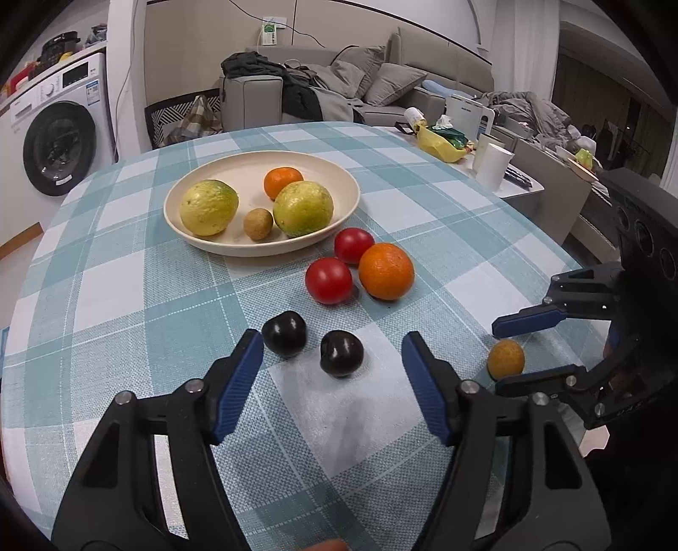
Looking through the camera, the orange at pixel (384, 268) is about 0.166 meters away.
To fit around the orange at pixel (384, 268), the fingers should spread 0.037 meters.
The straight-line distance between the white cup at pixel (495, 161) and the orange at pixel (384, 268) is 0.638 meters.
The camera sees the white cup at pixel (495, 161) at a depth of 0.563 meters.
